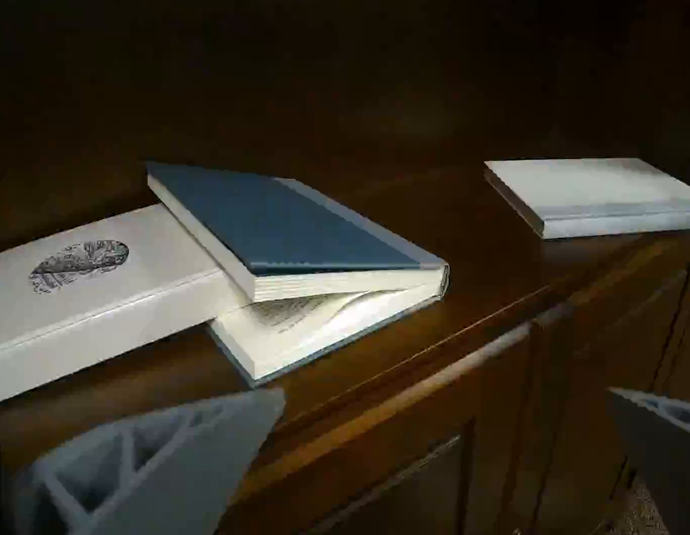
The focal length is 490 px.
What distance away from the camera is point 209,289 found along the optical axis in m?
0.342

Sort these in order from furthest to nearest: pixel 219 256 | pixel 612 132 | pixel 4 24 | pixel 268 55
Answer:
1. pixel 612 132
2. pixel 268 55
3. pixel 4 24
4. pixel 219 256

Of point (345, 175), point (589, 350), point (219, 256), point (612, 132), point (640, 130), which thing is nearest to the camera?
point (219, 256)

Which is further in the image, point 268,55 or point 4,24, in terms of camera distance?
point 268,55

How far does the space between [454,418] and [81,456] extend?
30.1cm

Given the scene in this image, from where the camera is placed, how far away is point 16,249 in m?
0.408

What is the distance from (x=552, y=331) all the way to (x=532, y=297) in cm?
3.4

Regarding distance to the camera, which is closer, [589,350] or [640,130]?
[589,350]

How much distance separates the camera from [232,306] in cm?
35.4

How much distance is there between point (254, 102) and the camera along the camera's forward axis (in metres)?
0.490

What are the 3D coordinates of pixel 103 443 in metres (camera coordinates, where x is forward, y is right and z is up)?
(0.081, -0.040, -0.028)

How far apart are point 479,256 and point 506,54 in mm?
368

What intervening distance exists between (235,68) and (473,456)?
1.339ft

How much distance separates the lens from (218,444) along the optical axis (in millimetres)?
91

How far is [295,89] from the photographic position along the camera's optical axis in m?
0.507

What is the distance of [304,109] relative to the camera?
1.710 feet

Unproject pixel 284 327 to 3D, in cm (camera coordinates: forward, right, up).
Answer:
(33.3, -4.1, -4.0)

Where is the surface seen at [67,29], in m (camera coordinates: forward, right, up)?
(0.383, -0.225, 0.186)

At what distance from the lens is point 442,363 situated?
0.329 m

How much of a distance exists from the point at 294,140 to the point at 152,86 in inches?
5.88

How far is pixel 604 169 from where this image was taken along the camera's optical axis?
58.0cm

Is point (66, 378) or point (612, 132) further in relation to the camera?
point (612, 132)

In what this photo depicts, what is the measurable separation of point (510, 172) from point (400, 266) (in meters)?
0.314
